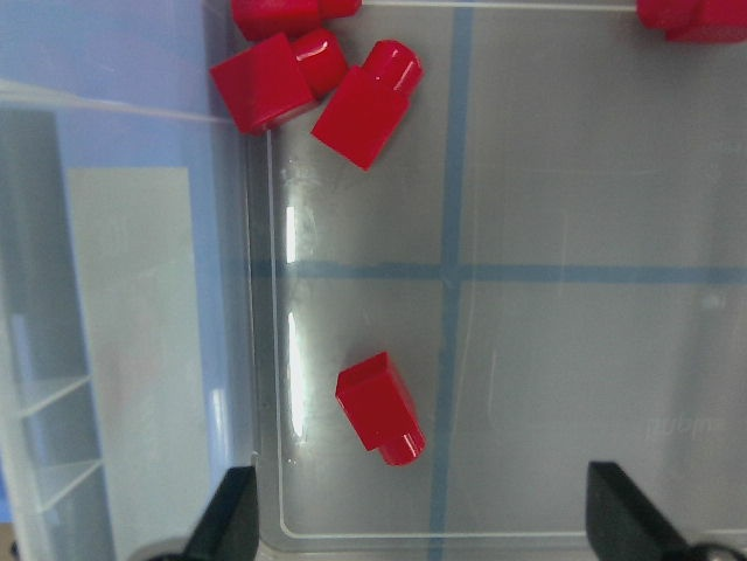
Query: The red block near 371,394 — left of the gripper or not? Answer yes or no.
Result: Yes.
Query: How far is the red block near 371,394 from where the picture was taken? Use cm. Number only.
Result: 28.3
